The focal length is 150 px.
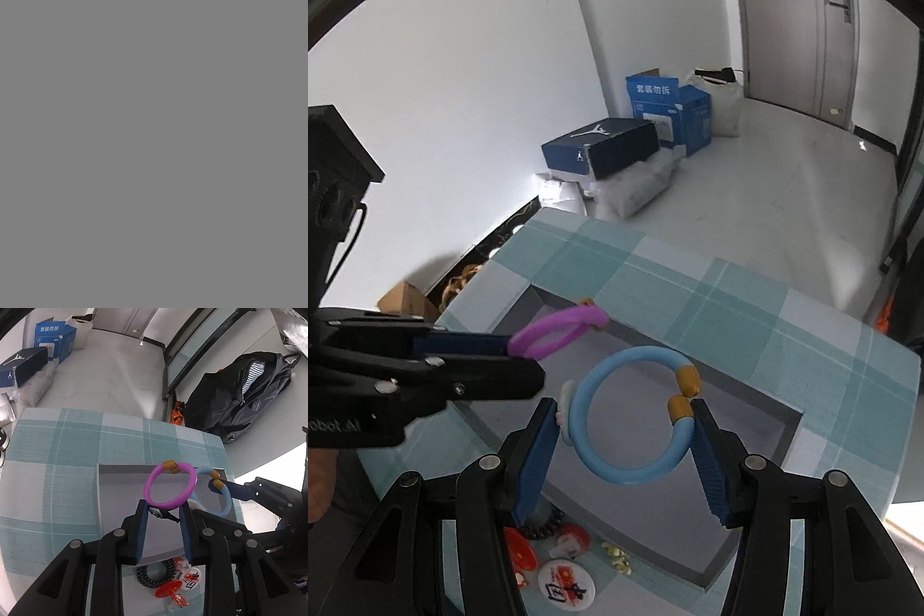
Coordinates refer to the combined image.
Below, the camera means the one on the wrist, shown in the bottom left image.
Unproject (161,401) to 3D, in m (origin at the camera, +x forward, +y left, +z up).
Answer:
(1.028, -0.053, 0.458)

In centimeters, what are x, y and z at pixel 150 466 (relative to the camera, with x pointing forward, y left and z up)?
(16.5, 0.3, -0.5)

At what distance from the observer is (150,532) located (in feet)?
0.568

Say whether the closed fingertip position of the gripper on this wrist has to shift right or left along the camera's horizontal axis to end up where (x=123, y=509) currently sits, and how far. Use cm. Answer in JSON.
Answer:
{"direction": "left", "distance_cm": 4.5}

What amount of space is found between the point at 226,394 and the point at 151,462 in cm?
32.8

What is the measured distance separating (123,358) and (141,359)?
21.4 centimetres

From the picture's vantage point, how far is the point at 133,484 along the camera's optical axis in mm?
182

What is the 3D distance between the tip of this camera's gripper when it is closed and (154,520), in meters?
0.065

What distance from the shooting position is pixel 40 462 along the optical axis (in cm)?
14.9

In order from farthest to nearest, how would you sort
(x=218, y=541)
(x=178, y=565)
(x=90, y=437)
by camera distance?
1. (x=90, y=437)
2. (x=178, y=565)
3. (x=218, y=541)

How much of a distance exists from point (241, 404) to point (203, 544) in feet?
1.436

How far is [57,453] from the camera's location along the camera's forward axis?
166mm

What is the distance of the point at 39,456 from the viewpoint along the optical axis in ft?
0.496

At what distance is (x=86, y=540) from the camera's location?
0.140 metres

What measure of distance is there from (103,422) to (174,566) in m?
0.237

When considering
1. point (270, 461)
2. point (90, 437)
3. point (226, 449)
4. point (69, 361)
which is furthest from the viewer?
point (69, 361)

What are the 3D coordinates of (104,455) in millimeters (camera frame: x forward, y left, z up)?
(198, 70, 10)

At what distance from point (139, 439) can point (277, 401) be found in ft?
1.559

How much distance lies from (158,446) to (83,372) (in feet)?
3.311

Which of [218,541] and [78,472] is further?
[78,472]

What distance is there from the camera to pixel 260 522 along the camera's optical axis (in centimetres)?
98.3

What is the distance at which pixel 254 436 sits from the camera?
414mm

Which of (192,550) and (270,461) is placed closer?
(192,550)

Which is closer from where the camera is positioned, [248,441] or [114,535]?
[114,535]

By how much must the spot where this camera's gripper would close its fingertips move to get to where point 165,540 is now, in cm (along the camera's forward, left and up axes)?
(4.6, -0.8, -6.4)

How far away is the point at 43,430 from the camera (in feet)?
0.545

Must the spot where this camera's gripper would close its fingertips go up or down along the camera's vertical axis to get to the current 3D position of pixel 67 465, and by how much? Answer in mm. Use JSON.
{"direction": "up", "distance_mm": 39}
